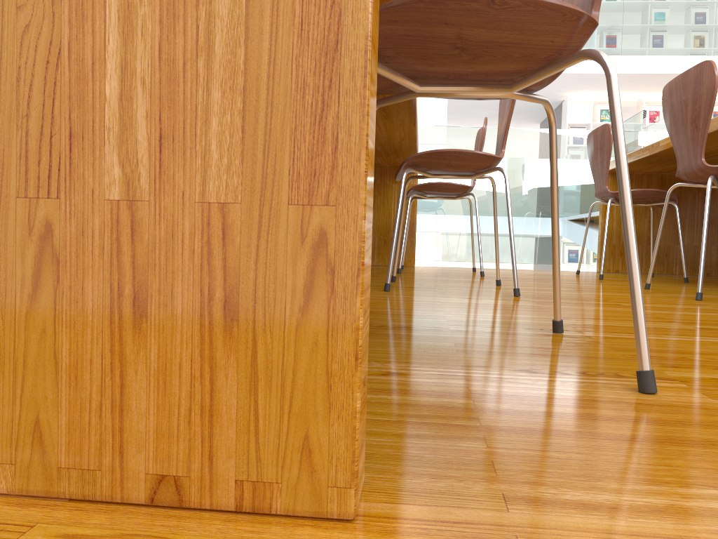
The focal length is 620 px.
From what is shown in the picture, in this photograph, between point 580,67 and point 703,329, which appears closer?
point 703,329

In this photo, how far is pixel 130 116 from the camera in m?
0.32

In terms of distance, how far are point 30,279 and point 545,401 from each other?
1.45 feet

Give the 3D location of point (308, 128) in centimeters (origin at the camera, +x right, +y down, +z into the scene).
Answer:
(-3, -7, 31)

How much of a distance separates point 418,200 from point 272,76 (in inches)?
129

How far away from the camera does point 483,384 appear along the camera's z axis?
0.64 metres

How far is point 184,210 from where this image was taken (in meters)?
0.32

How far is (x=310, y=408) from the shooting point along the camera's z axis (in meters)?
0.32

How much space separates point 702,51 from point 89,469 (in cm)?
920

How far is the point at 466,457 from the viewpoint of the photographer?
1.38 feet

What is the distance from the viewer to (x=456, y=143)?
3.53 m

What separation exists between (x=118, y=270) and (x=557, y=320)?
32.9 inches

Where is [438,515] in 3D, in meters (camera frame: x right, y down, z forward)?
(0.04, 0.13, 0.33)

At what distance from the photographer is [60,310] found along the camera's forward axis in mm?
328

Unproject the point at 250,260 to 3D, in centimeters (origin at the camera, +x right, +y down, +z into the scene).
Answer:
(-6, 0, 32)

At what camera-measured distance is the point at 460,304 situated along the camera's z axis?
1.44 m

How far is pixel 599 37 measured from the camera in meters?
7.96

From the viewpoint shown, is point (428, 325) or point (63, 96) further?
point (428, 325)

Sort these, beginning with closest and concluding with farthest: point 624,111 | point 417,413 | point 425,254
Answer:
point 417,413, point 425,254, point 624,111

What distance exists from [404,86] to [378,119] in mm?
1369

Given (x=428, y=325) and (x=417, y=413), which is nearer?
(x=417, y=413)

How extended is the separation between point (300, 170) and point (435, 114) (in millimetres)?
9325

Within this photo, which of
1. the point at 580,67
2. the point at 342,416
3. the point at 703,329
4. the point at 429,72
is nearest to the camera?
the point at 342,416
